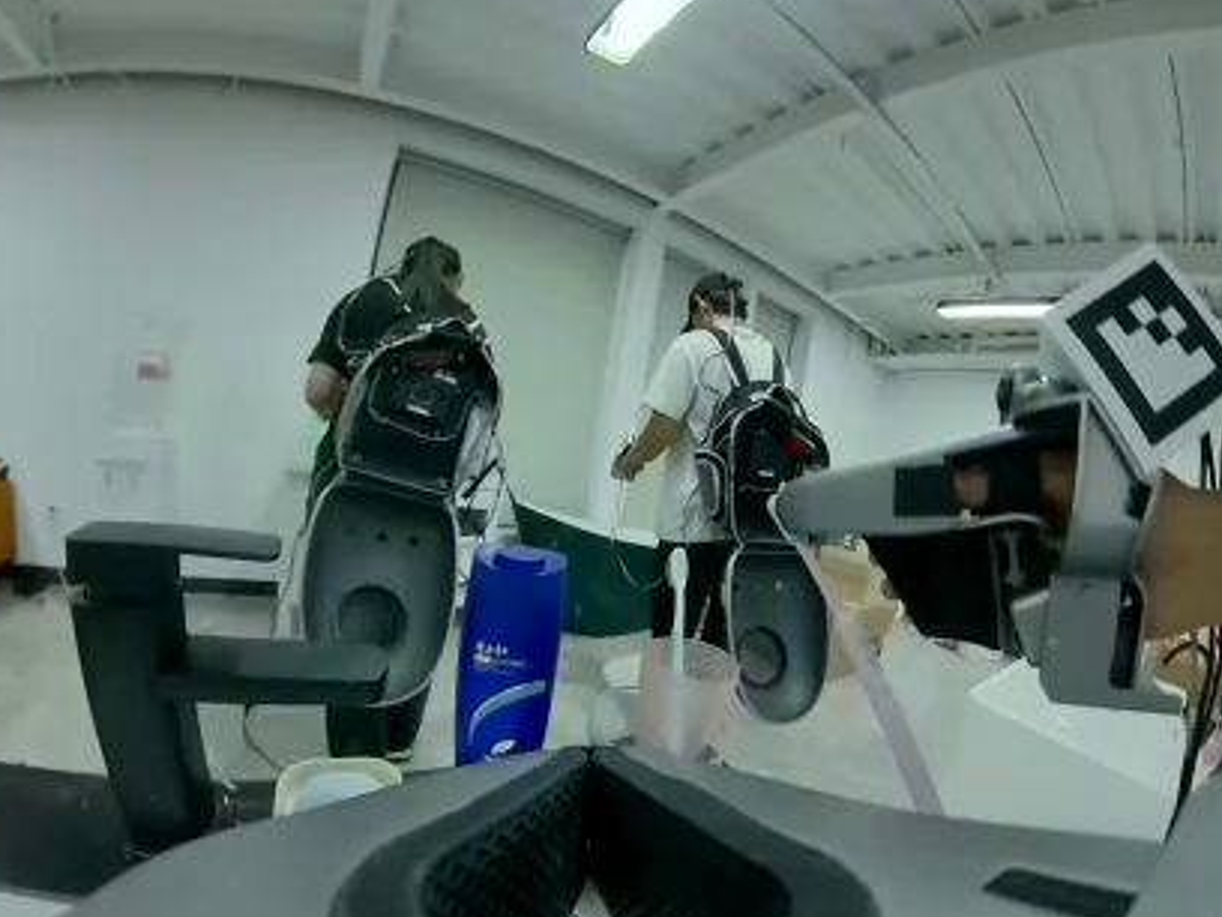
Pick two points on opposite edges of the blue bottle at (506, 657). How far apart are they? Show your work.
Real size ≈ 5.5 cm
Endpoints: (461, 652), (559, 664)
Size in pixels = √((559 − 461)² + (664 − 652)²) = 99 px
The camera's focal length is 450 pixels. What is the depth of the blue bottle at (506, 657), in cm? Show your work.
Distance from the camera = focal length × real size ÷ size in pixels = 450 × 5.5 ÷ 99 = 25.0 cm
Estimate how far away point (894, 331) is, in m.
3.94
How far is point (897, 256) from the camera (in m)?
2.73
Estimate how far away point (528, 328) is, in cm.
267.8
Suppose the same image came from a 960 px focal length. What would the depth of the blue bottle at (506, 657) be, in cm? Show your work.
Distance from the camera = focal length × real size ÷ size in pixels = 960 × 5.5 ÷ 99 = 53.3 cm
